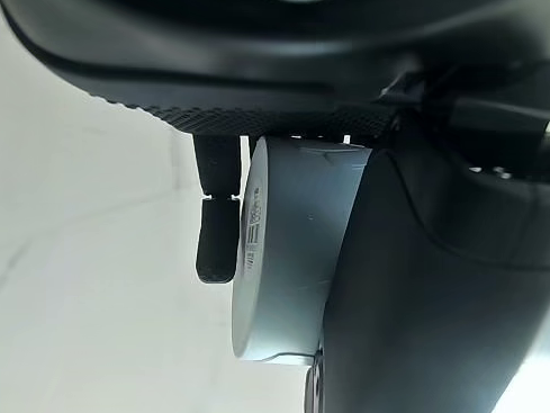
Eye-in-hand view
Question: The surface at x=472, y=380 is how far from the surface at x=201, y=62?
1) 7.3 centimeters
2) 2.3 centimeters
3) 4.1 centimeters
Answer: 1

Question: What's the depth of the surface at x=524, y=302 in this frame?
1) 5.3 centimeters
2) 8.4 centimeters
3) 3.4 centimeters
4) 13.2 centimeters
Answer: 1

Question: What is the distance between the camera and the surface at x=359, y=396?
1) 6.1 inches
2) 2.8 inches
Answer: 2

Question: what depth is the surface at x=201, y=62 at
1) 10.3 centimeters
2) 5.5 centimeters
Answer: 2

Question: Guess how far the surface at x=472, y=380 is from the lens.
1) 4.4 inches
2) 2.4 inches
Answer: 2

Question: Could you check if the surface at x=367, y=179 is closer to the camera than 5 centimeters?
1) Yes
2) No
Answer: 2

